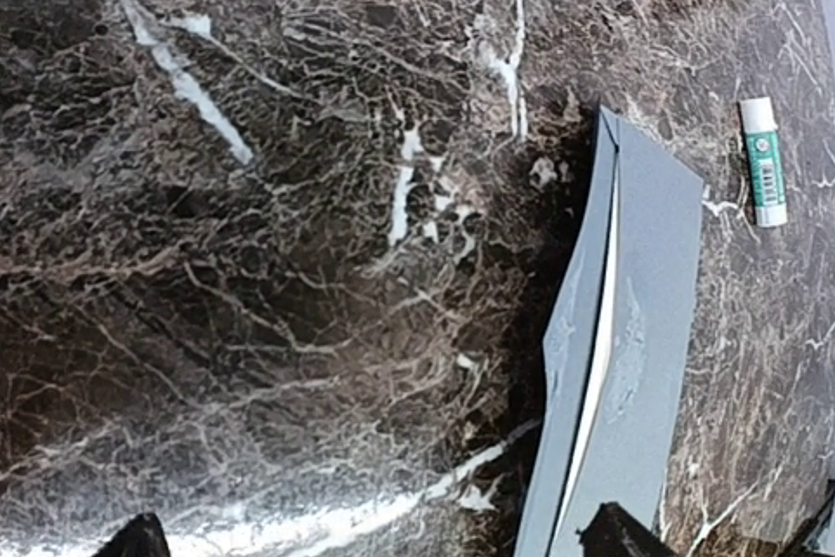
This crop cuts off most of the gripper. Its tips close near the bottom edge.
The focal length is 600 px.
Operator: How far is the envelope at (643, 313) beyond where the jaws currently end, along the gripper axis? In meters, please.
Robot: around 0.160 meters
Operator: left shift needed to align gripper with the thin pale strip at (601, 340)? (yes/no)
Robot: no
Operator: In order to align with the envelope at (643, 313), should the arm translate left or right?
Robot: right
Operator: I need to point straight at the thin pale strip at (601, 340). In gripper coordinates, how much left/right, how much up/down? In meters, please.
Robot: right 0.099 meters, then down 0.056 meters
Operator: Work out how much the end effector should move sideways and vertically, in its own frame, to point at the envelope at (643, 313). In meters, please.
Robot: right 0.128 meters, then down 0.055 meters
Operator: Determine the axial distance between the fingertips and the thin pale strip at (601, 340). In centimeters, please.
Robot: around 14.0 centimeters
